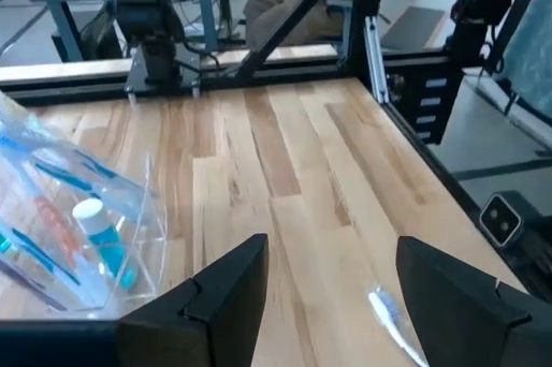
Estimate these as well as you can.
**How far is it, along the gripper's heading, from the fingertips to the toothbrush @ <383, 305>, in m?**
~0.170 meters

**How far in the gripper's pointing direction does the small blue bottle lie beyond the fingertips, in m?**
~0.158 meters

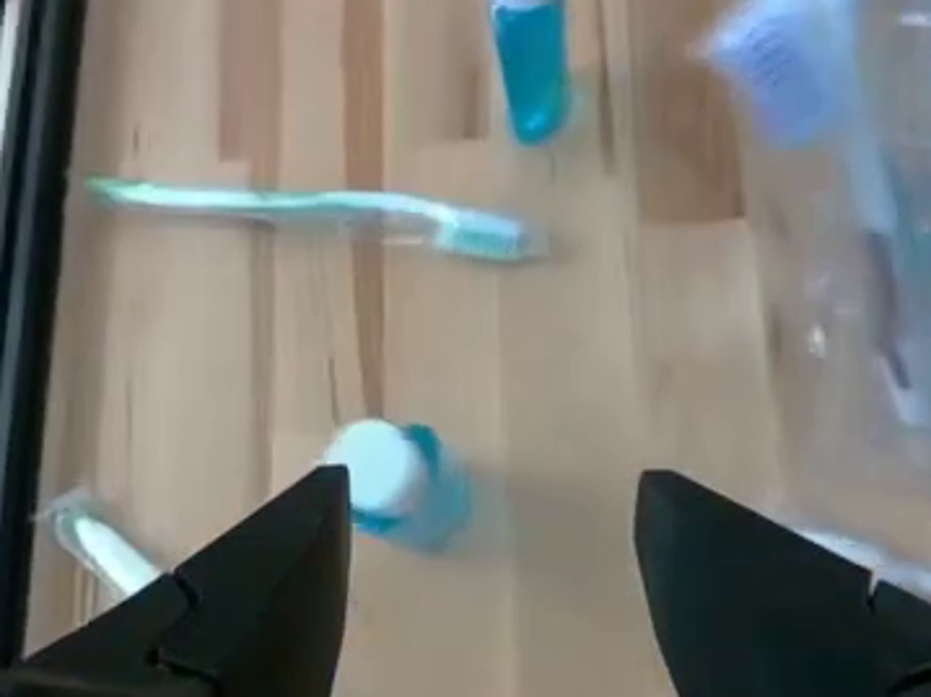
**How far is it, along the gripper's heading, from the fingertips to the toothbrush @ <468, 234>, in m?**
~0.209 meters

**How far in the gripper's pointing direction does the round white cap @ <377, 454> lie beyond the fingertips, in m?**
~0.096 meters

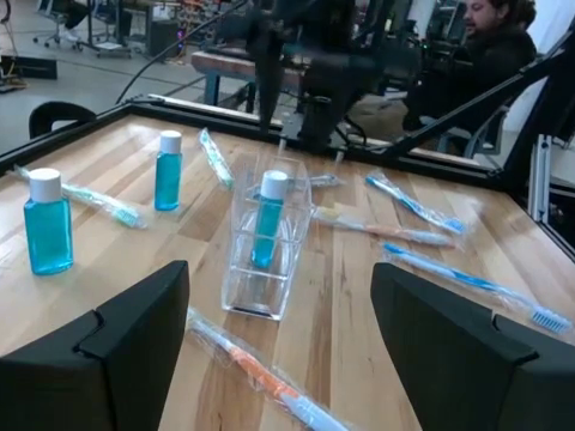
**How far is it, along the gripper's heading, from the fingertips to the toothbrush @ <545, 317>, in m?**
~0.217 meters

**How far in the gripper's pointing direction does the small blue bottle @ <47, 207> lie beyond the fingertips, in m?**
~0.195 meters

